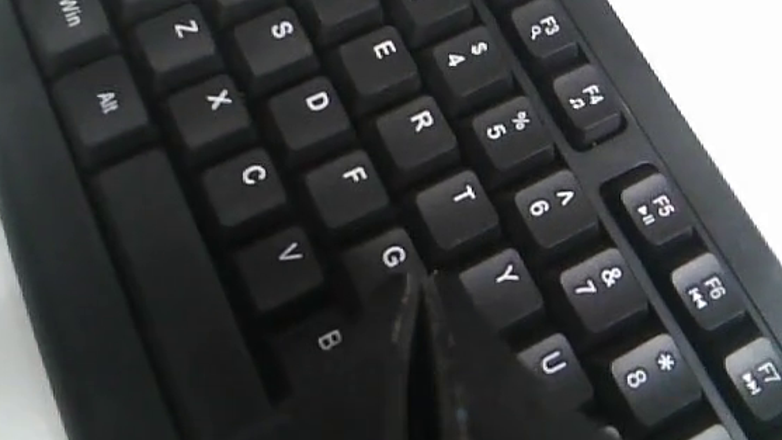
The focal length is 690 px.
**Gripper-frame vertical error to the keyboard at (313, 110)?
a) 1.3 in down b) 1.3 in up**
b

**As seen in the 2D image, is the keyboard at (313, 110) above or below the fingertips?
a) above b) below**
a

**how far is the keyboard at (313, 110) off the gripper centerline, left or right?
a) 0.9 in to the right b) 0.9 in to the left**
b

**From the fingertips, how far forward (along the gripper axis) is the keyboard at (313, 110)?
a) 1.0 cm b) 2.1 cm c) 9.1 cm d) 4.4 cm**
d

